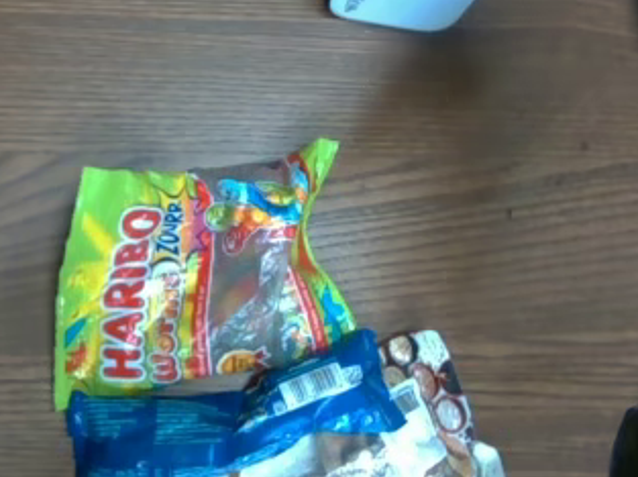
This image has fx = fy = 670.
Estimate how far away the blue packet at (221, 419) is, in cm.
37.4
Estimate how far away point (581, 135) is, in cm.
47.1
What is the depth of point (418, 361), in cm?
40.7
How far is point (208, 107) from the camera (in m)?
0.425
